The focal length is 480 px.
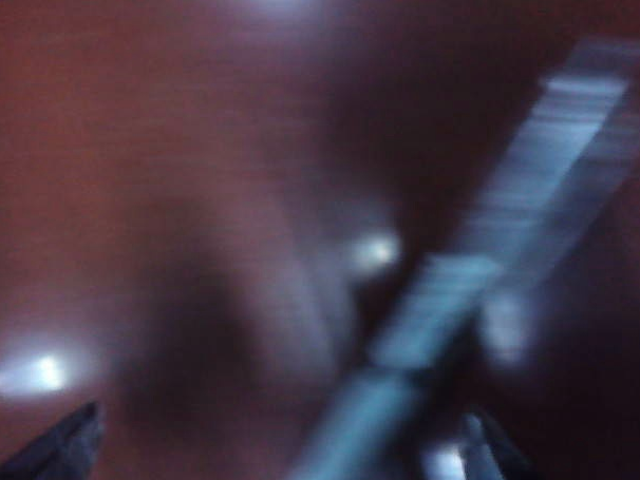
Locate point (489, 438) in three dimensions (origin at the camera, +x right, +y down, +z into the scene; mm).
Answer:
(30, 35, 86)

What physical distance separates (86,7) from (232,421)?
115 mm

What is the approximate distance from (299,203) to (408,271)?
1.22 inches

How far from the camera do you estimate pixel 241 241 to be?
0.122 metres

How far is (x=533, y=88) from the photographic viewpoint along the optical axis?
101 mm

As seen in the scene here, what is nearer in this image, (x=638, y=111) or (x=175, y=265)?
(x=638, y=111)

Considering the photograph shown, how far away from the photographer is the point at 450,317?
11.0cm

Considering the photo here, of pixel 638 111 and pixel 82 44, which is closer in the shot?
pixel 638 111

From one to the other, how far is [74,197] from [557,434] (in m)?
0.135

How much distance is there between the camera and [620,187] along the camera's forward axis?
9.8cm

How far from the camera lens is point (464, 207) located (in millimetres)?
107

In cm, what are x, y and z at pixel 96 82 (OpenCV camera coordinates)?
(-5.9, -4.2, 12.8)

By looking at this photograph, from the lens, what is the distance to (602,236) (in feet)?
0.328

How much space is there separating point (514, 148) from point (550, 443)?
6.6 centimetres

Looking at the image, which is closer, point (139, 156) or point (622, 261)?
point (622, 261)

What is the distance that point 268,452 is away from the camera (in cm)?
12.5

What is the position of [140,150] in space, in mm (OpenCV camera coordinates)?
(-47, -24, 127)

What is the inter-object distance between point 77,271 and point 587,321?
130mm

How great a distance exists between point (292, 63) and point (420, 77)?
31 mm

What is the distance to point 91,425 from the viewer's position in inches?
3.45

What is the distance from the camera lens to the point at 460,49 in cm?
10.4
